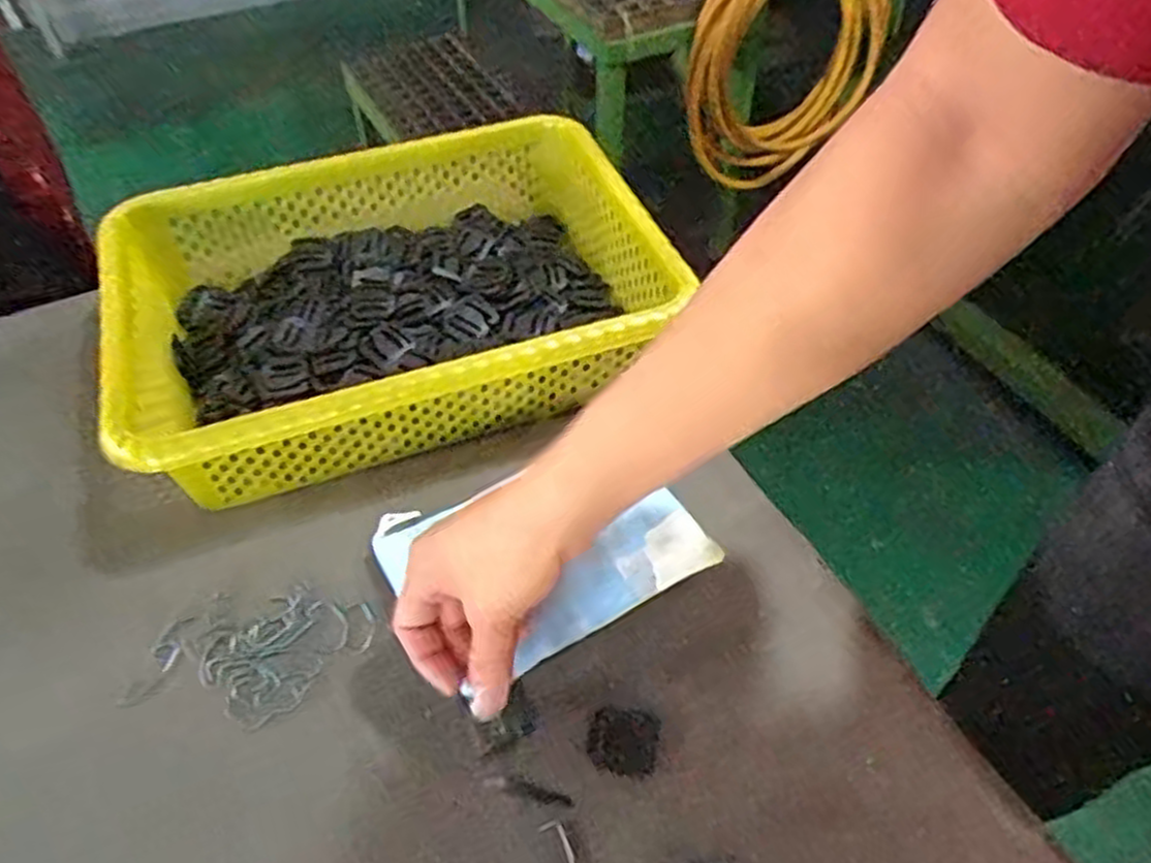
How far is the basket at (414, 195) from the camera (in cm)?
56.1
